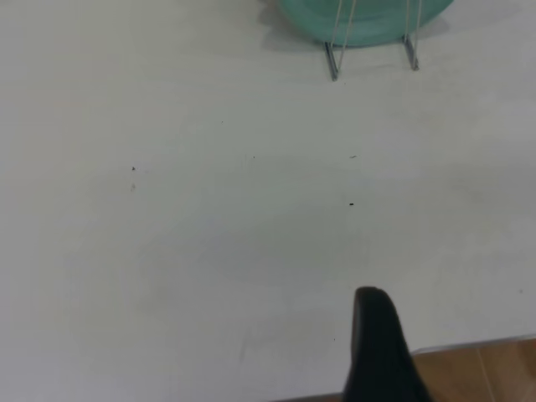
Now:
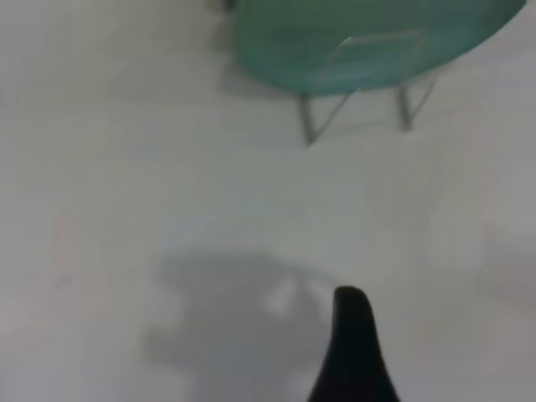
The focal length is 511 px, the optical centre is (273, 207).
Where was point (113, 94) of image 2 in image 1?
[191, 48]
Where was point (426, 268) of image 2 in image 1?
[445, 167]
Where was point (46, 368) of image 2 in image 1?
[115, 231]
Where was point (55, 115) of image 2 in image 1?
[147, 61]
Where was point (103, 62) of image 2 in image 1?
[186, 29]
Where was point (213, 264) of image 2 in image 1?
[259, 160]
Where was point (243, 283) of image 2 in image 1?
[283, 175]
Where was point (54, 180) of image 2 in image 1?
[140, 101]
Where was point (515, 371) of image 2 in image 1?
out of view
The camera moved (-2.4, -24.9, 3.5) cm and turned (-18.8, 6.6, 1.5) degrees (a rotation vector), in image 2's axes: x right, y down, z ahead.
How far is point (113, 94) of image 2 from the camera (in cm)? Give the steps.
In image 1: (191, 48)
Lens distortion: small
Corrected for the turn = (191, 48) rotated by (18.8, -6.6, -1.5) degrees = (100, -170)
Shift in y = -170 − 94 = -264 px
Pixels from centre = -170 − 207 = -377 px
Depth = (focal length × move down − pixels from centre × move ahead) ÷ shift = (511 × (-24.9) − (-377) × 3.5) ÷ (-264) = (-12723.9 − (-1319.5)) ÷ (-264) = -11404.4 ÷ (-264) = 43.2 cm
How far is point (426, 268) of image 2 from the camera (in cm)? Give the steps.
In image 1: (445, 167)
Lens distortion: small
Corrected for the turn = (445, 167) rotated by (18.8, -6.6, -1.5) degrees = (389, -13)
Shift in y = -13 − 268 = -281 px
Pixels from centre = -13 − 207 = -220 px
Depth = (focal length × move down − pixels from centre × move ahead) ÷ shift = (511 × (-24.9) − (-220) × 3.5) ÷ (-281) = (-12723.9 − (-770)) ÷ (-281) = -11953.9 ÷ (-281) = 42.5 cm
